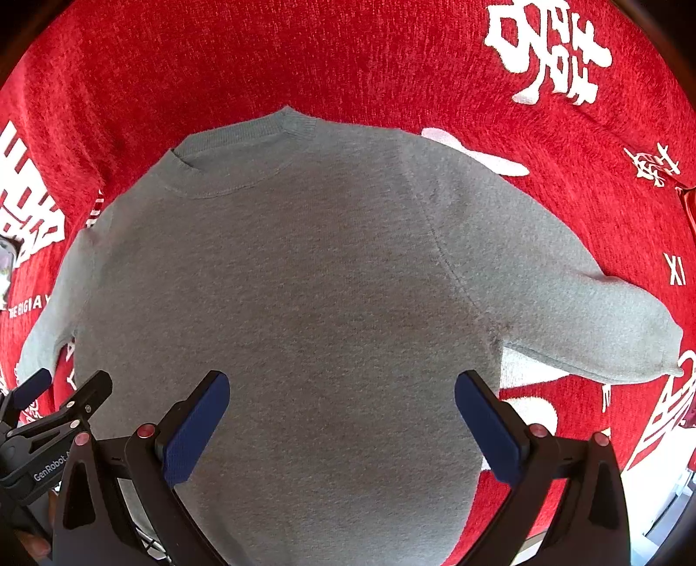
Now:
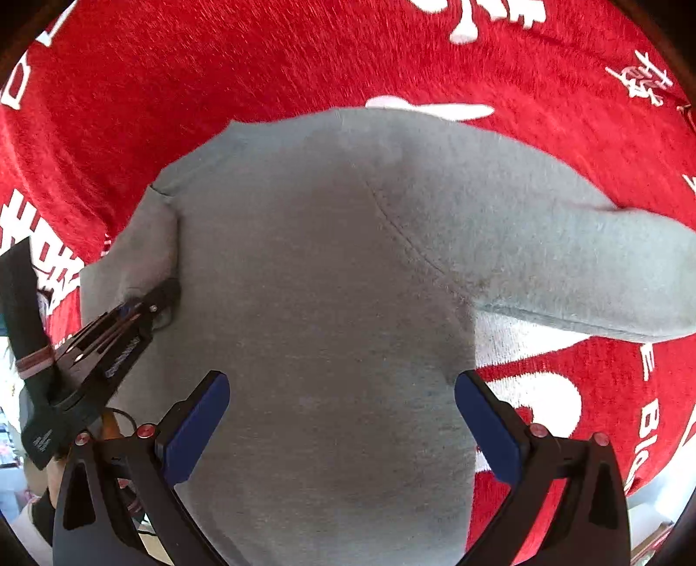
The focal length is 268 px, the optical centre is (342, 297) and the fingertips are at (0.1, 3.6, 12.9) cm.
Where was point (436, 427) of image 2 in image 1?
[458, 435]
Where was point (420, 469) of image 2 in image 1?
[441, 468]
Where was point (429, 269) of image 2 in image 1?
[471, 308]
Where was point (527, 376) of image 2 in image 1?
[524, 399]
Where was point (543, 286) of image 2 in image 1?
[547, 334]
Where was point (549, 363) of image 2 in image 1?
[540, 391]
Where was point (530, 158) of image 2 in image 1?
[552, 226]
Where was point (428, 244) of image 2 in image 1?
[472, 286]
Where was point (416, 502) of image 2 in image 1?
[433, 497]
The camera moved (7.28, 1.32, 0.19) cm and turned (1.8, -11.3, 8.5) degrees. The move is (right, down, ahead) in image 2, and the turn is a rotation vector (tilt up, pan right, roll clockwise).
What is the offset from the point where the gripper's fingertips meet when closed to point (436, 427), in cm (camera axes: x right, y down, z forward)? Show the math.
In image 1: (458, 435)
Lens distortion: too large to triangulate
Depth by eye ~ 12.7 cm
Right of the camera ~ 5.1 cm
Down from the camera ~ 7.1 cm
From the fingertips = (right, down, depth) - fingertips = (5.1, 7.1, 12.7) - (0.1, 3.6, 12.9) = (5.0, 3.5, -0.2) cm
If I closed now, would that point be between the fingertips? no
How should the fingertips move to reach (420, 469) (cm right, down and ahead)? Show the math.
In image 1: (441, 468)
Lens distortion: too large to triangulate
Depth by eye ~ 12.3 cm
Right of the camera ~ 4.4 cm
Down from the camera ~ 9.6 cm
From the fingertips = (right, down, depth) - fingertips = (4.4, 9.6, 12.3) - (0.1, 3.6, 12.9) = (4.3, 6.0, -0.6) cm
If I closed now, would that point be between the fingertips? no
